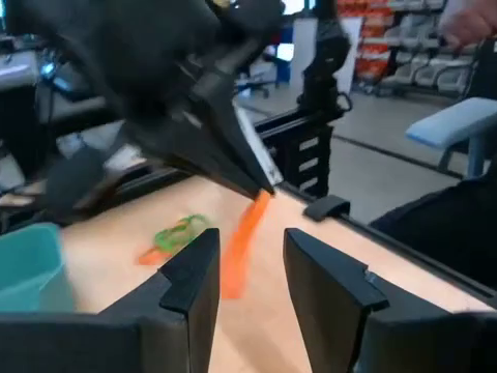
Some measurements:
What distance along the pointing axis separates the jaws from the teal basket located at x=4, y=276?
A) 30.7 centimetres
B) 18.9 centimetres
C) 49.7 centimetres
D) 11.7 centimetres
B)
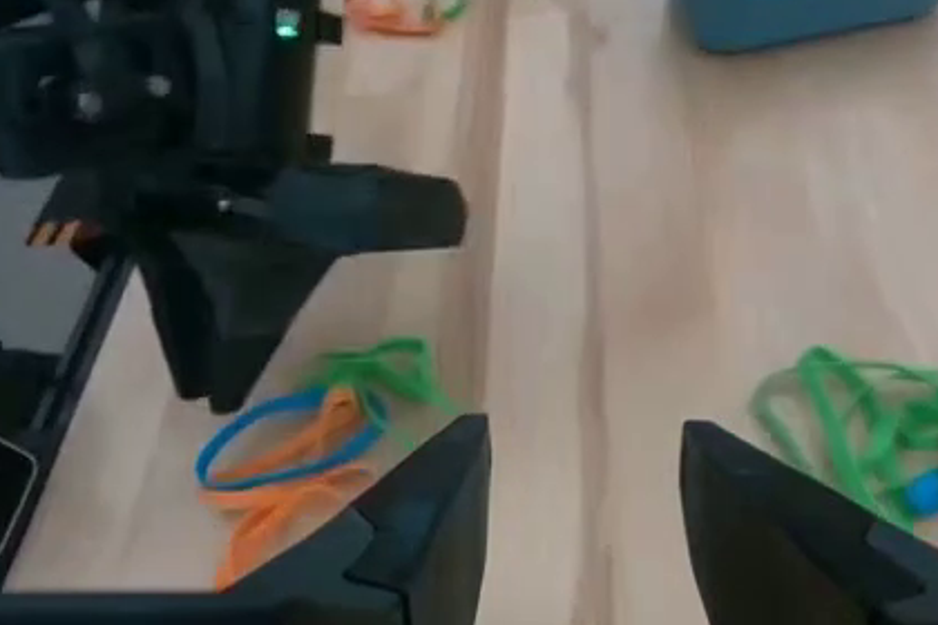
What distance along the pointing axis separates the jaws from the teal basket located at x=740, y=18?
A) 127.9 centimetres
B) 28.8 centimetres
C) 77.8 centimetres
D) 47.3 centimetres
B)
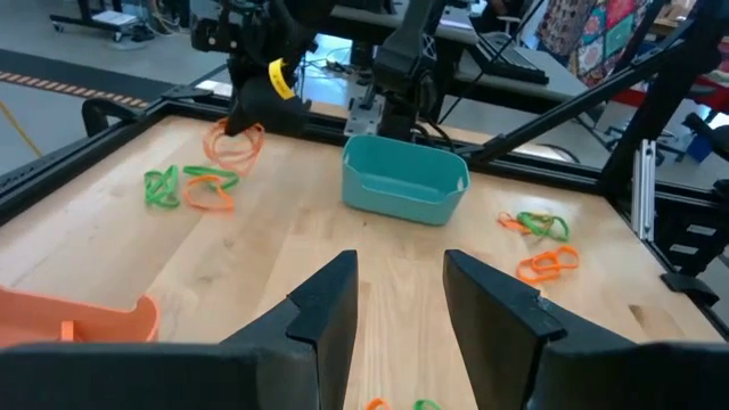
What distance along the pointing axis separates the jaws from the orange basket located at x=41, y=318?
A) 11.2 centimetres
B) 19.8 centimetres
A)
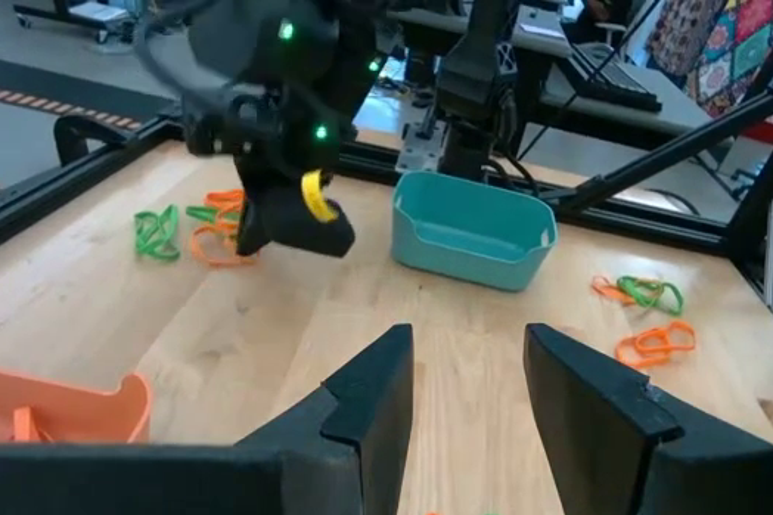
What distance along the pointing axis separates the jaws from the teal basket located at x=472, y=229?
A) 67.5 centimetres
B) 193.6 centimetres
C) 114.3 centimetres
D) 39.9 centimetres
D)
